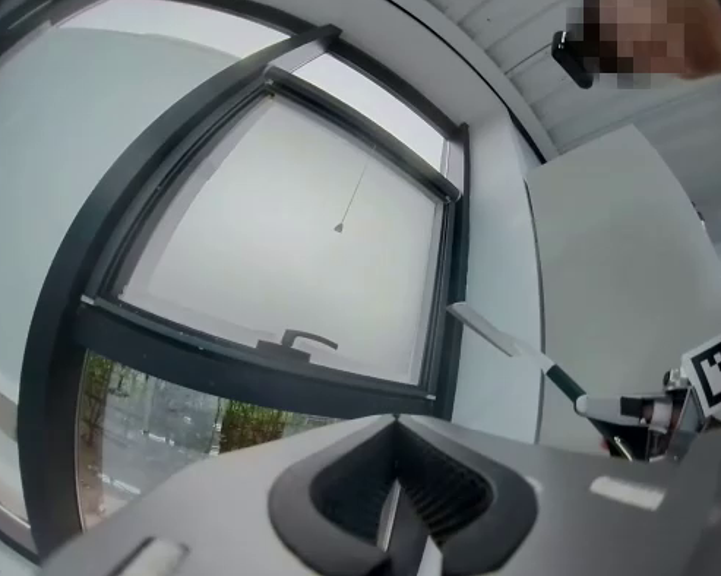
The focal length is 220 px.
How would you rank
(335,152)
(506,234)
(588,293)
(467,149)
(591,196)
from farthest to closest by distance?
1. (467,149)
2. (335,152)
3. (506,234)
4. (591,196)
5. (588,293)

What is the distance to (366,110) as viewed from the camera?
86.5 cm

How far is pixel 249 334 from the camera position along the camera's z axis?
46.6cm

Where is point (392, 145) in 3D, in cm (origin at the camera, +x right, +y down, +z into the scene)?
(9.6, -49.7, 70.3)

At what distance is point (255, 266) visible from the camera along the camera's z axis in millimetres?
510

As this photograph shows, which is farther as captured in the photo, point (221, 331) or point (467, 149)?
point (467, 149)

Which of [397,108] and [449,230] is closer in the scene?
[449,230]

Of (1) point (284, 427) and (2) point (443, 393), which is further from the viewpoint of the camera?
(2) point (443, 393)

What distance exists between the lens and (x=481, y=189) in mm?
796

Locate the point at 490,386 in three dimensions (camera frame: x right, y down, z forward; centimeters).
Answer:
(32.8, 25.0, 46.5)

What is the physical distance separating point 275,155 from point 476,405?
89.8 centimetres

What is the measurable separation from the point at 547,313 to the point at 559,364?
0.421 ft

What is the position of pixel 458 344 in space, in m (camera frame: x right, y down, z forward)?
(0.292, 0.167, 0.603)

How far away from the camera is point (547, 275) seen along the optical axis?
17.42 inches

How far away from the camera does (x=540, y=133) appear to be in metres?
1.006

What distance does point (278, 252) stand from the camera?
0.545 meters

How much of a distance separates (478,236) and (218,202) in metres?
0.800

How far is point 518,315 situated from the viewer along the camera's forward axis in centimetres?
47.3

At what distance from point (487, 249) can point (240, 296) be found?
0.725m

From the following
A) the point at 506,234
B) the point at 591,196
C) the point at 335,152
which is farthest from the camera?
the point at 335,152

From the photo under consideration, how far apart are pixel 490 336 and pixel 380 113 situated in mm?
1108

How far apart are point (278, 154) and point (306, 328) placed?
51.0cm

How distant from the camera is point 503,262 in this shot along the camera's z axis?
0.580 m
